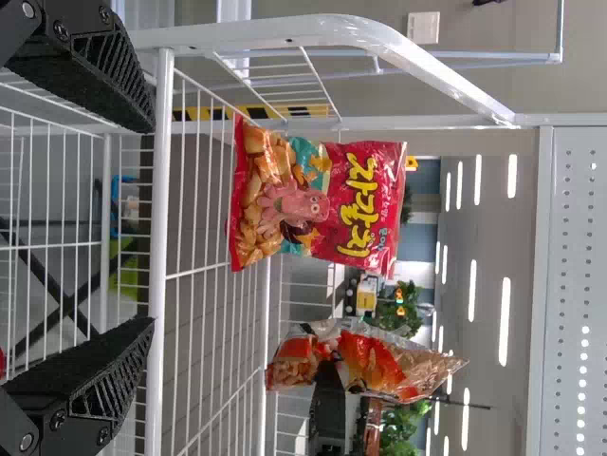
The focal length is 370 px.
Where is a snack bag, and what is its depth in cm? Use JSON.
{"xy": [325, 201], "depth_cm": 41.6}
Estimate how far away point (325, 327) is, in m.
0.41
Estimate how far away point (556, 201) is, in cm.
44.2
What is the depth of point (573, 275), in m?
0.44
